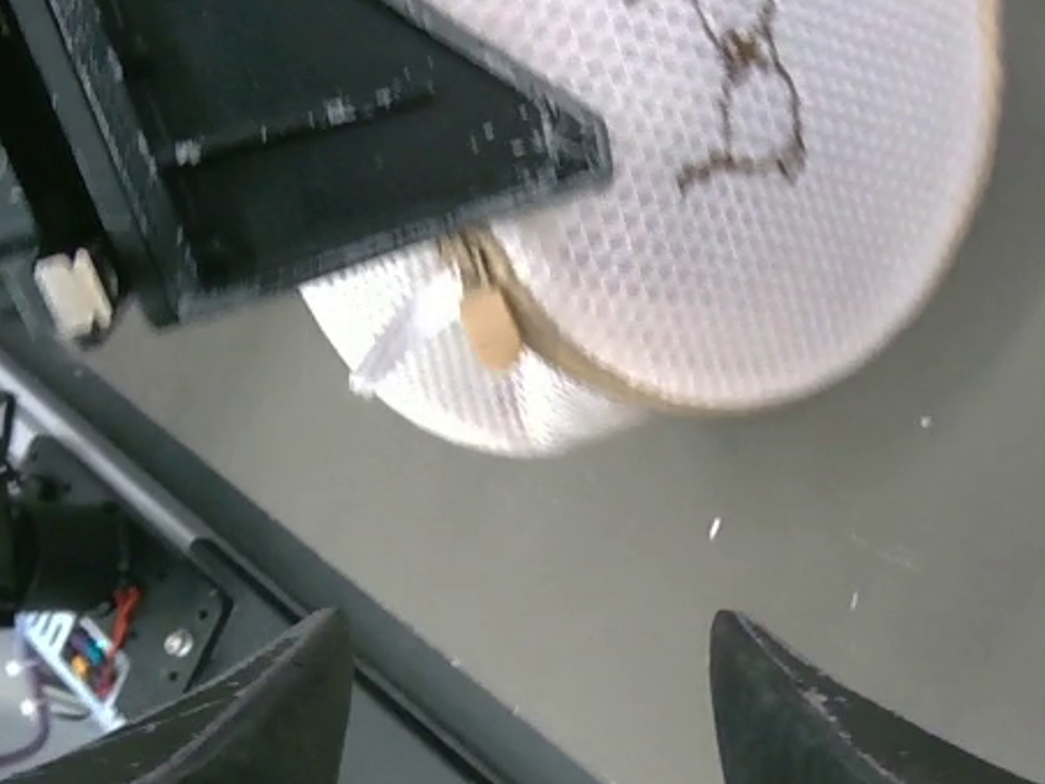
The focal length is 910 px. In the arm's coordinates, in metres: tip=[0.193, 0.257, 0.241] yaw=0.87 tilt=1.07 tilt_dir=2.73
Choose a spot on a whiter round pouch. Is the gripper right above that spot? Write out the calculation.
Whiter round pouch: pixel (796, 95)
Going straight down, the gripper lands at: (804, 629)
Gap right in the image ≈ 0.036 m
Gap up in the image ≈ 0.112 m
Image right, in the arm's axes = (cos(yaw), sin(yaw)) = (cos(0.87), sin(0.87)) = (0.645, 0.764)
Image up, in the arm's axes = (-sin(yaw), cos(yaw)) = (-0.764, 0.645)
Move = gap right * image right + gap up * image up = 0.036 * (0.645, 0.764) + 0.112 * (-0.764, 0.645) = (-0.062, 0.100) m
Goal = tip + move = (0.193, 0.257) + (-0.062, 0.100) = (0.131, 0.357) m
Distance to move = sqrt((-0.062)^2 + 0.100^2) = 0.118 m
Lined up (within 0.02 m)? 0.118 >= 0.02, so no
